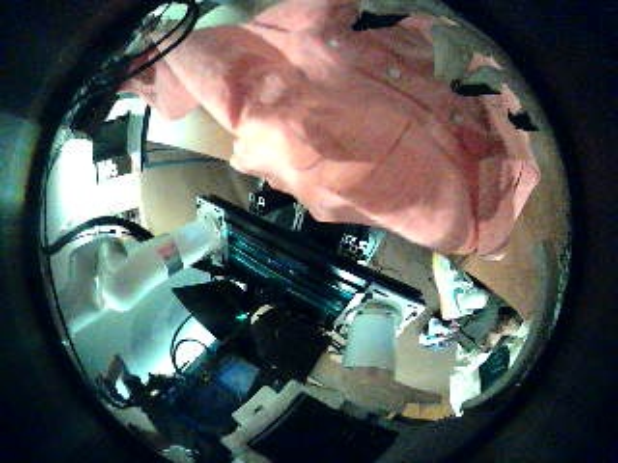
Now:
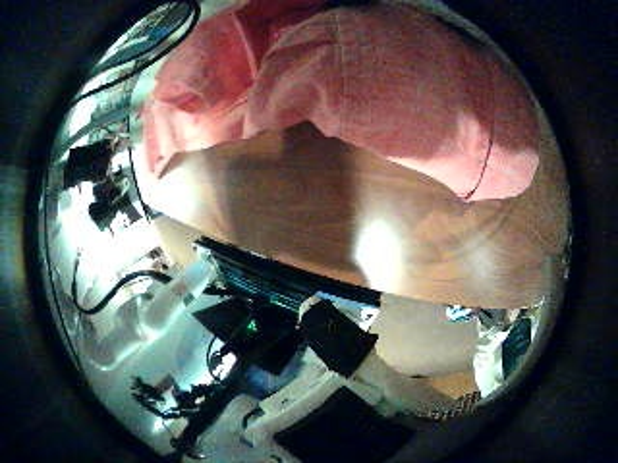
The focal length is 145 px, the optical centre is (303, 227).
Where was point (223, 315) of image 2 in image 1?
[208, 298]
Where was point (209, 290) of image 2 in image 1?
[201, 264]
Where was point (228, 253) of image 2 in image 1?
[250, 220]
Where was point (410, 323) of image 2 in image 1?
hidden
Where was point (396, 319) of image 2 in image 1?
hidden
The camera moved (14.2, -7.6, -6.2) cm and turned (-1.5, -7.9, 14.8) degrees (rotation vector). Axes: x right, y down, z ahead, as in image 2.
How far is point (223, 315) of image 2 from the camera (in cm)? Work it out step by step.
Match in image 1: (208, 298)
Lens distortion: too large to triangulate
Estimated depth: about 43.3 cm
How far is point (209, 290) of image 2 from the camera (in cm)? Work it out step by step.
Match in image 1: (201, 264)
Lens distortion: too large to triangulate
Estimated depth: about 45.5 cm
